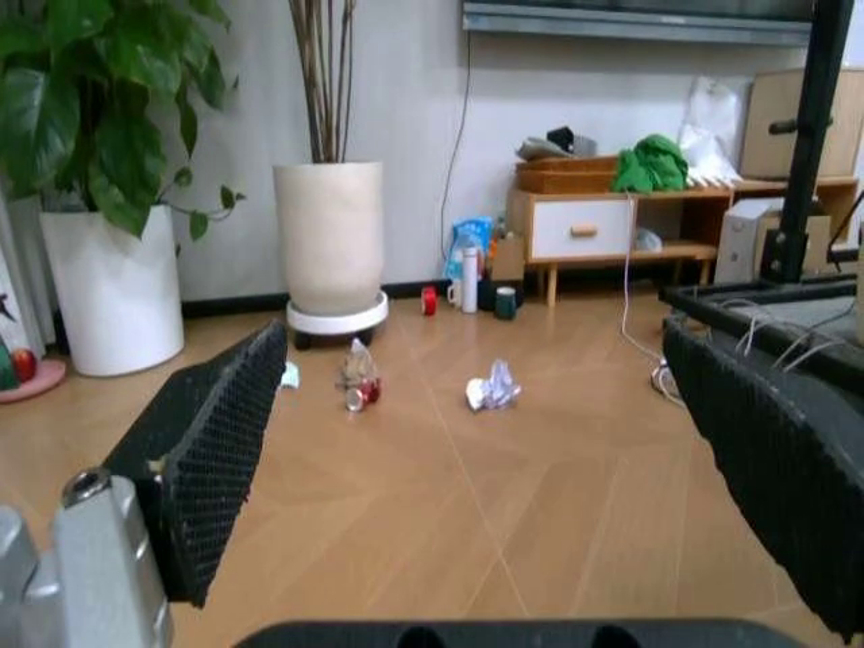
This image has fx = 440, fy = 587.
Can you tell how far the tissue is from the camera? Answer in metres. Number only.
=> 1.28
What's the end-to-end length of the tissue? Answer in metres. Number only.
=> 0.15
